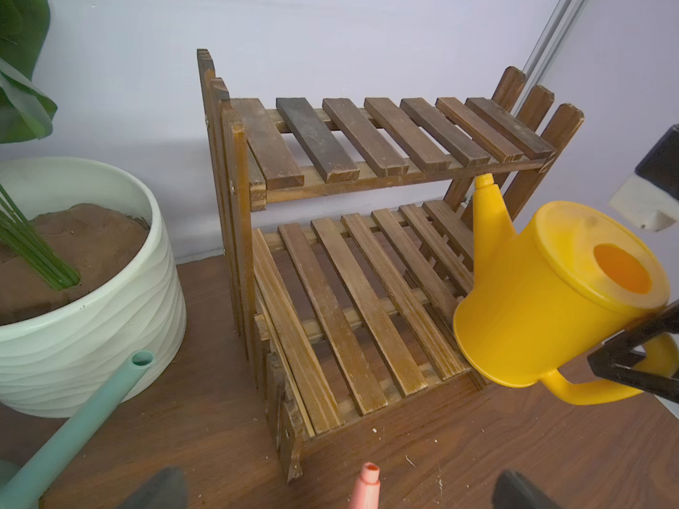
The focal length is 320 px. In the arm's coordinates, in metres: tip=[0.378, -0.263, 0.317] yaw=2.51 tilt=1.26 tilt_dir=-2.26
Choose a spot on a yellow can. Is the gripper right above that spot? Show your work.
Yellow can: at (550, 291)
Where the gripper would land: below the image
Offset right in the image ~ 0.153 m
Offset up in the image ~ 0.123 m
Image right, in the arm's axes = (cos(yaw), sin(yaw)) = (cos(2.51), sin(2.51)) = (-0.807, 0.590)
Image up, in the arm's axes = (-sin(yaw), cos(yaw)) = (-0.590, -0.807)
Move = offset right * image right + offset up * image up = 0.153 * (-0.807, 0.590) + 0.123 * (-0.590, -0.807) = (-0.196, -0.009) m
New position = tip + move = (0.378, -0.263) + (-0.196, -0.009) = (0.182, -0.272) m
Distance to move = sqrt((-0.196)**2 + (-0.009)**2) = 0.196 m
Lined up (within 0.02 m)? 0.196 >= 0.02, so no
